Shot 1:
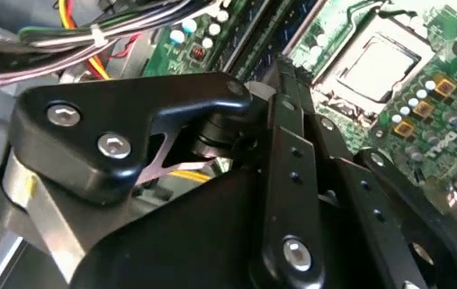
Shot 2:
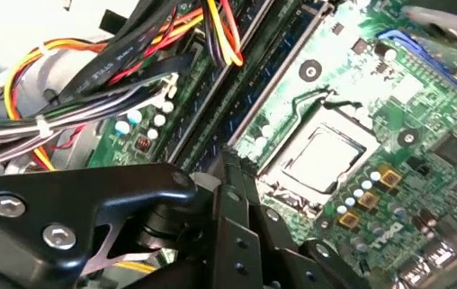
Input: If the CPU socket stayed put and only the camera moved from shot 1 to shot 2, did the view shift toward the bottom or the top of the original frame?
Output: The top
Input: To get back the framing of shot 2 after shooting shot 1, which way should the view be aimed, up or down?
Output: Up
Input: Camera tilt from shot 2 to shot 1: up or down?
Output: Down
